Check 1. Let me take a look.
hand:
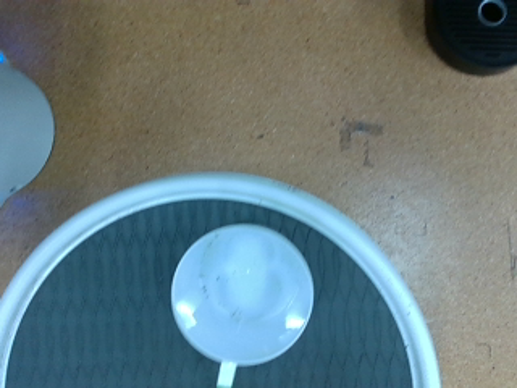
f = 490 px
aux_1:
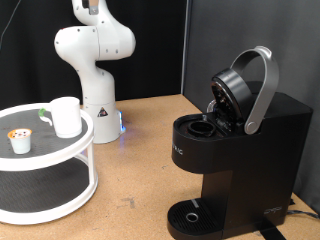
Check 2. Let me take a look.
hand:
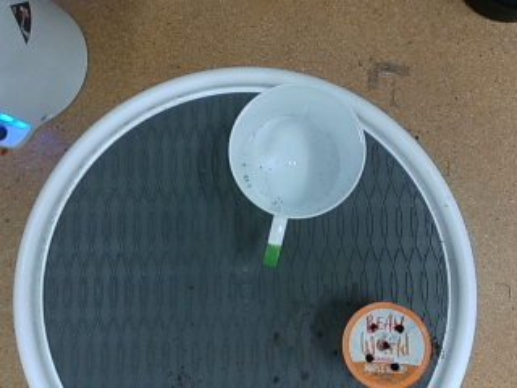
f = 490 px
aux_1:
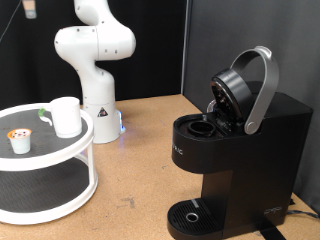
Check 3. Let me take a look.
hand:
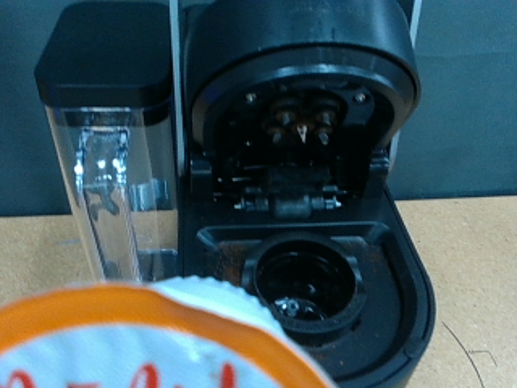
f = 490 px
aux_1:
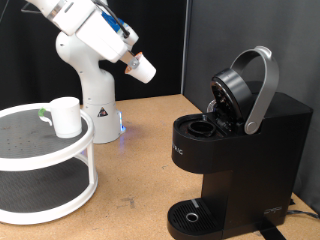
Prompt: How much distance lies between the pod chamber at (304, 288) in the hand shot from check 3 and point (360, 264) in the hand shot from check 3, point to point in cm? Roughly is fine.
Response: It comes to 3 cm.

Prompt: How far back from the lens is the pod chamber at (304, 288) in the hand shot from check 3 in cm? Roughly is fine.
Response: It's about 26 cm away.

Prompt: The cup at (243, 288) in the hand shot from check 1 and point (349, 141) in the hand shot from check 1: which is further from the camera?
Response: Point (349, 141) in the hand shot from check 1 is further.

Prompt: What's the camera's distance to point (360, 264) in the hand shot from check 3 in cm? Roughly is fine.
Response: The depth is 25 cm.

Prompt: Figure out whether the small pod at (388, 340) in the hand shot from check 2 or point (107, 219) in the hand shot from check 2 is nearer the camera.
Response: Looks like the small pod at (388, 340) in the hand shot from check 2.

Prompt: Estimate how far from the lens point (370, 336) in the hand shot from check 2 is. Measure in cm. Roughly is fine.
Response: Depth: 29 cm.

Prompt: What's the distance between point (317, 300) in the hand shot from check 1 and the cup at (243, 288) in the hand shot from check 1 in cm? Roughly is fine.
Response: 5 cm

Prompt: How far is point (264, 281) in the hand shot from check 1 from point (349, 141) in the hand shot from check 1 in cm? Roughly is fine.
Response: My estimate is 24 cm.

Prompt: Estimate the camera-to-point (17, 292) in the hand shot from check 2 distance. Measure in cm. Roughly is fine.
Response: 32 cm from the camera.

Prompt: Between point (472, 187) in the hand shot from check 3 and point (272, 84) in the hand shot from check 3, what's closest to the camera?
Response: I'd say point (272, 84) in the hand shot from check 3.

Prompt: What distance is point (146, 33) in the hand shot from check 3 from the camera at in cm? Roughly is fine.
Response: Around 33 cm.

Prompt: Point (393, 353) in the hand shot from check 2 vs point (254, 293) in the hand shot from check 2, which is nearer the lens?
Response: Should be point (393, 353) in the hand shot from check 2.

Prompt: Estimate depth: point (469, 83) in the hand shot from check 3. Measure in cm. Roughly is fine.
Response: Maybe 62 cm.

